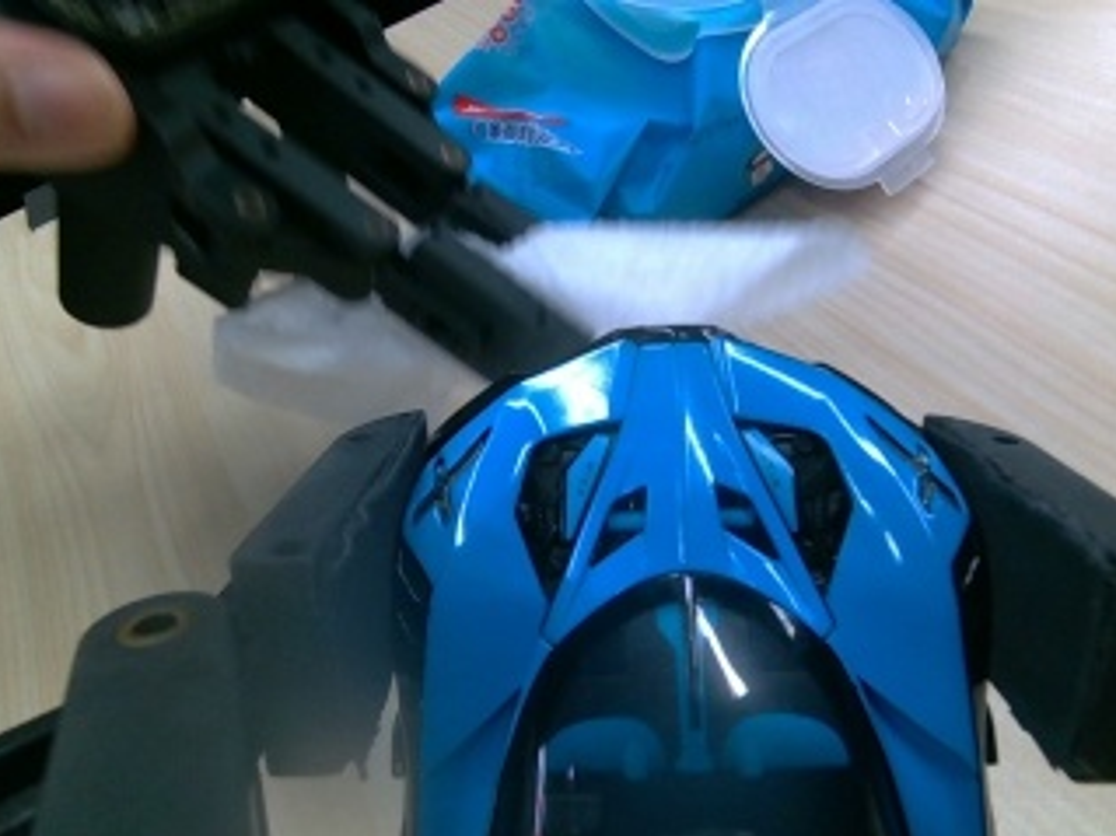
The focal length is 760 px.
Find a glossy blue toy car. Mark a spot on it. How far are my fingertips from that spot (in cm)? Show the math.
Where the fingertips would meet: at (664, 463), depth: about 11.2 cm
Glossy blue toy car: at (690, 561), depth: about 7.0 cm
Ahead = object depth - fingertip depth = 7.0 - 11.2 = -4.2 cm
Right of the fingertips: about -0.1 cm
Down from the fingertips: about 0.7 cm
Straight-line distance = sqrt(ahead^2 + right^2 + down^2) = sqrt((-4.2)^2 + (-0.1)^2 + 0.7^2) = 4.3 cm
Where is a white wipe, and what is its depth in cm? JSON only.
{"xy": [683, 271], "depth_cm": 16.6}
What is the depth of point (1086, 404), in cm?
19.9
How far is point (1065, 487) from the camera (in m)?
0.08
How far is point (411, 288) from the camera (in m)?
0.16
